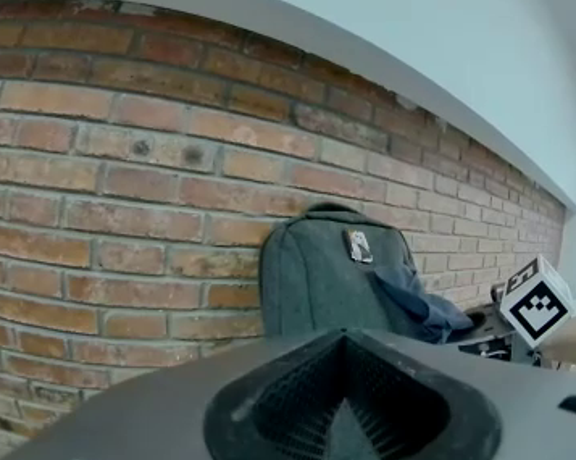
the point at x=246, y=238 range from camera	433 mm
the point at x=284, y=241 depth estimate	364 mm
viewer distance to the point at x=284, y=297	308 mm
greater camera distance (the point at x=296, y=8, the point at x=120, y=147)	the point at x=120, y=147
estimated depth of the point at x=423, y=218	578 mm
estimated 3D distance, the point at x=120, y=147 to the point at x=423, y=218	674 mm
